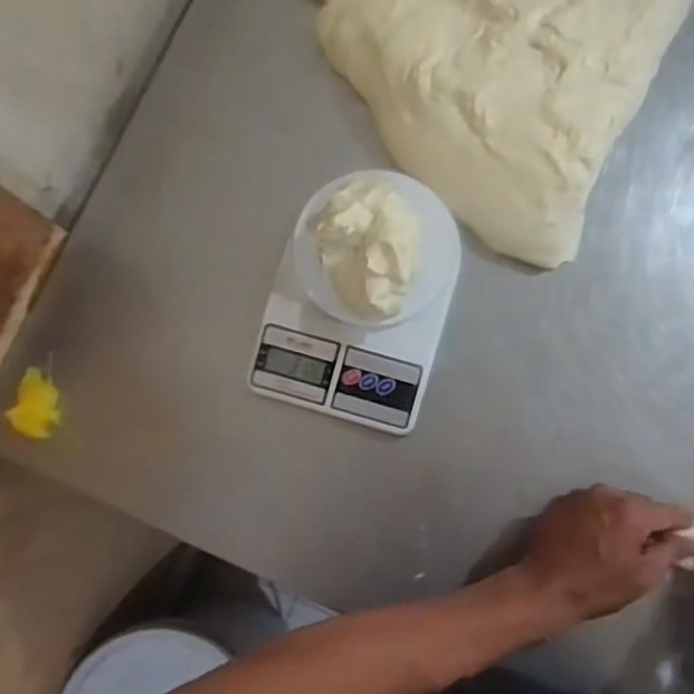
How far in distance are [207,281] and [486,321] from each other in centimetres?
27.1

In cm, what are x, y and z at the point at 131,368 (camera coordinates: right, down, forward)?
(-19.2, 2.1, 67.8)

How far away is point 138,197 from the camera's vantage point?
2.289 feet

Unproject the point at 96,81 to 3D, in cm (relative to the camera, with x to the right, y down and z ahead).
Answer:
(-22.3, -24.3, 69.1)

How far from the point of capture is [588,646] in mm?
544

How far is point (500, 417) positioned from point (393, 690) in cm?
25.4

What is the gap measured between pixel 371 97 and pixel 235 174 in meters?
0.150

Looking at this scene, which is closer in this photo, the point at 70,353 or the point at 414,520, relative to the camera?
the point at 414,520

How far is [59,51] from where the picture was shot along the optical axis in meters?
0.637

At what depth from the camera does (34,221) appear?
63.9 centimetres

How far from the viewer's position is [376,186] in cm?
56.5

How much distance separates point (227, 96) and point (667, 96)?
0.413m

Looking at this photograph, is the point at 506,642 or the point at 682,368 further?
the point at 682,368

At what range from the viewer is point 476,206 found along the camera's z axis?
601 millimetres

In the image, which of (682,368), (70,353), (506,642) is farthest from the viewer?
(70,353)

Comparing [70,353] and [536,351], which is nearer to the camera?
[536,351]

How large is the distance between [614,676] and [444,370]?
28.5 centimetres

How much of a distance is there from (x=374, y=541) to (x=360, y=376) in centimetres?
14.3

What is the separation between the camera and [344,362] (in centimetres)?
59.8

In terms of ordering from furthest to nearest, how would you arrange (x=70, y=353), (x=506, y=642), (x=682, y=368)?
1. (x=70, y=353)
2. (x=682, y=368)
3. (x=506, y=642)

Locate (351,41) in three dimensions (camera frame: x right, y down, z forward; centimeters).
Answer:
(0.9, -27.0, 64.0)

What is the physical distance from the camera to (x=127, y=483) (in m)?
0.652

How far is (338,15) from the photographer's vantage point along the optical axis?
0.648m
